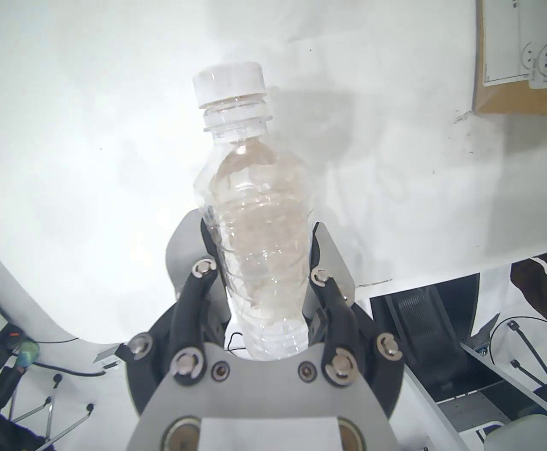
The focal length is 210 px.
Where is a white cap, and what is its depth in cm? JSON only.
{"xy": [221, 82], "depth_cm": 7.8}
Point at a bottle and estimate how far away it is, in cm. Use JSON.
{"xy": [253, 191], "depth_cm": 8.9}
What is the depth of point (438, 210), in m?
0.16
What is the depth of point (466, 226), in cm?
16.7
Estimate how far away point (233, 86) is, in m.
0.08
